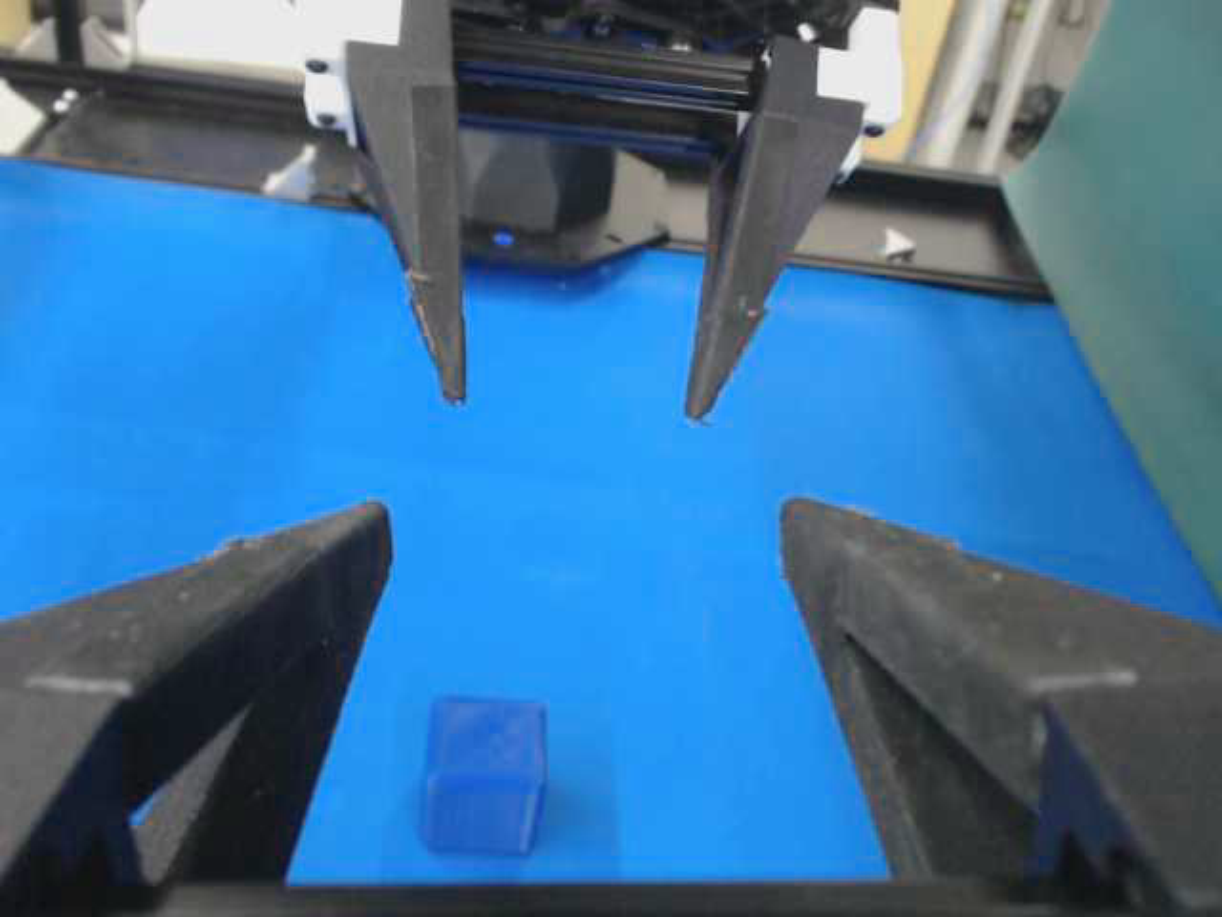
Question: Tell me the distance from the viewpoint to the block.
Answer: roughly 40.9 centimetres

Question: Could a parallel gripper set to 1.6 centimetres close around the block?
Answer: no

